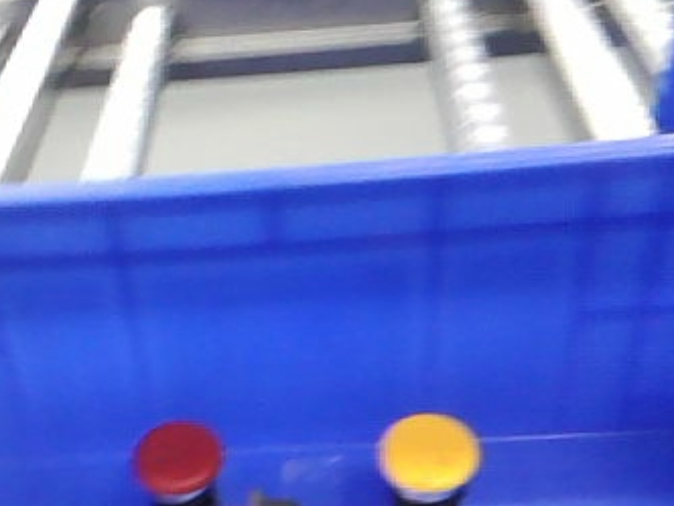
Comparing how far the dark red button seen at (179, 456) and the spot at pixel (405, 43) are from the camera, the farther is the spot at pixel (405, 43).
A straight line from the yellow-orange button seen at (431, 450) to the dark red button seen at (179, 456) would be 10.4 centimetres long.
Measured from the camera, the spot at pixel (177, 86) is 104.7 centimetres away.
